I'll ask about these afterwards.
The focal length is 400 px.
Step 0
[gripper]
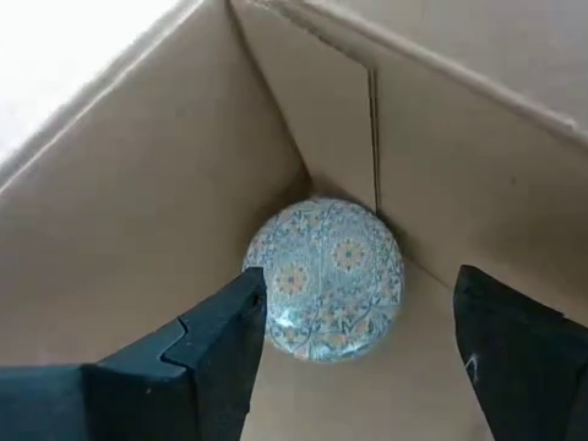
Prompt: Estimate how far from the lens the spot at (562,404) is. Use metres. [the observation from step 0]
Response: About 0.058 meters

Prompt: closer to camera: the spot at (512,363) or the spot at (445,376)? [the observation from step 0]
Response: The spot at (512,363)

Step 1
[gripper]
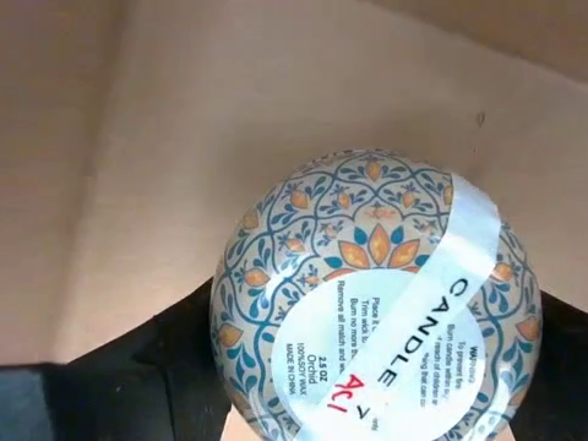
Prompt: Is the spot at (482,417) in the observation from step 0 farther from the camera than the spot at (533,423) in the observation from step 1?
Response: Yes

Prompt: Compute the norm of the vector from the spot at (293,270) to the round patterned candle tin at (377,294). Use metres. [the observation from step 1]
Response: About 0.015 meters

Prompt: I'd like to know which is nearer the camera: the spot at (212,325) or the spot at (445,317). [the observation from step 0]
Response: The spot at (212,325)

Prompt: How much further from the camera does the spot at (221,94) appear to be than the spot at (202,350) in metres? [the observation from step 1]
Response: About 0.075 meters

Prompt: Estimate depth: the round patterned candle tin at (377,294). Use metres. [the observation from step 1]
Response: About 0.066 meters

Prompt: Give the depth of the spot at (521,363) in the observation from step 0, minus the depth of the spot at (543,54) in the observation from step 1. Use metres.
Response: -0.055 meters

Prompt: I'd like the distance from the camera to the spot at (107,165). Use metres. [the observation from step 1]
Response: About 0.160 meters

